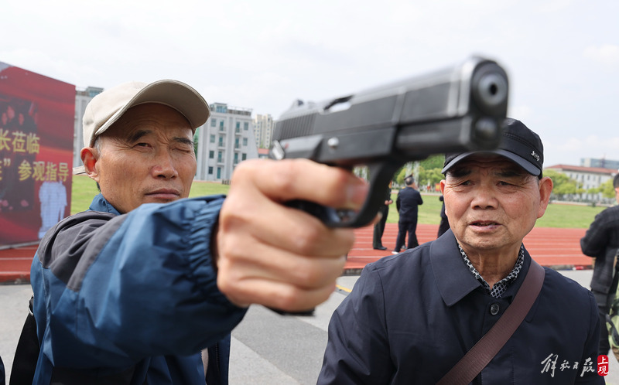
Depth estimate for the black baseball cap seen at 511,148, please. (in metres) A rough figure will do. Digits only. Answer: 1.00
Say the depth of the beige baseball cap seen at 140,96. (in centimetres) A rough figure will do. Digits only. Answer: 91
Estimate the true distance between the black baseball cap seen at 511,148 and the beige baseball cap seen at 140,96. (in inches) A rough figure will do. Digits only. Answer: 24
